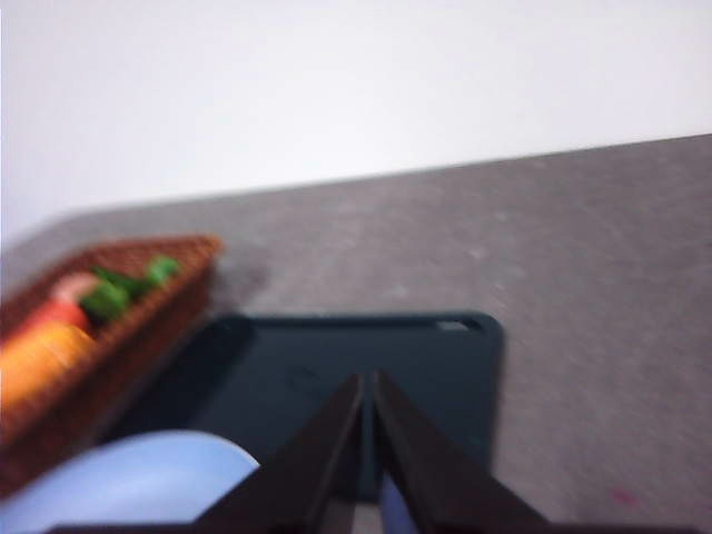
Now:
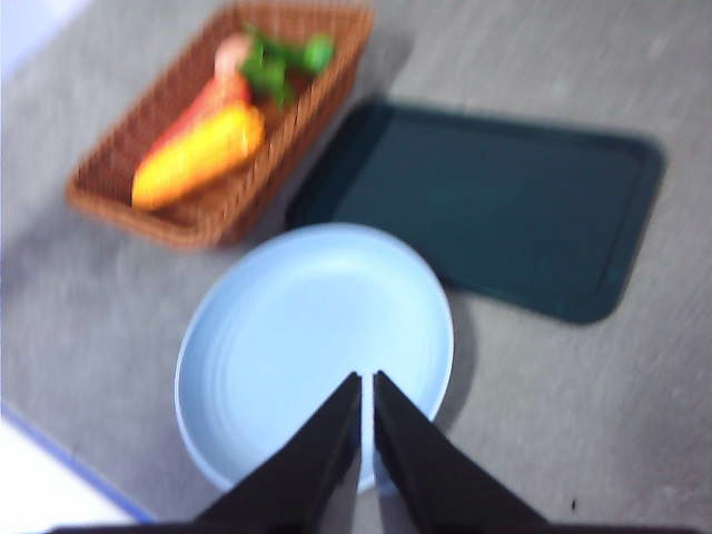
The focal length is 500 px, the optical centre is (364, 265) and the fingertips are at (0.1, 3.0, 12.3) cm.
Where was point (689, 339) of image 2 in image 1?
[575, 505]
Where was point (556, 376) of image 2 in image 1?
out of view
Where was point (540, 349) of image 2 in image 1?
out of view
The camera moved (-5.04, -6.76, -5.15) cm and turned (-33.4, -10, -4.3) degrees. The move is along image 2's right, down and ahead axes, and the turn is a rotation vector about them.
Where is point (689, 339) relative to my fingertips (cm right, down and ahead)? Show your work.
Same point in image 1: (575, 505)
Lens distortion: small
Without the rotation = (575, 505) rotated by (33.4, 10, 4.3) degrees = (651, 221)
Shift in y = 221 - 339 = -118 px
Pixels from centre = 221 - 265 = -44 px
Depth = (focal length × move down - pixels from centre × move ahead) / shift = (500 × (-6.76) - (-44) × (-5.15)) / (-118) = (-3380 - 226.6) / (-118) = -3606.6 / (-118) = 30.6 cm
Right of the camera ≈ 19.7 cm
Down from the camera ≈ 4.5 cm
Offset = (right, down, depth) - fingertips = (19.7, 4.5, 30.6) - (0.1, 3.0, 12.3) = (19.6, 1.5, 18.3) cm
Between the fingers? no
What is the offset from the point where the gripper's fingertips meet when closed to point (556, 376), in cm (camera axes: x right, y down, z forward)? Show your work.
Same point in image 1: out of view, so can't triangulate
Depth ≈ 30.7 cm
Right of the camera = (x - centre x) × depth / focal length = (556 - 364) × 30.7 / 500 = 11.8 cm
Down from the camera = (y - centre y) × depth / focal length = (376 - 265) × 30.7 / 500 = 6.8 cm
Offset = (right, down, depth) - fingertips = (11.8, 6.8, 30.7) - (0.1, 3.0, 12.3) = (11.7, 3.8, 18.4) cm
Between the fingers? no
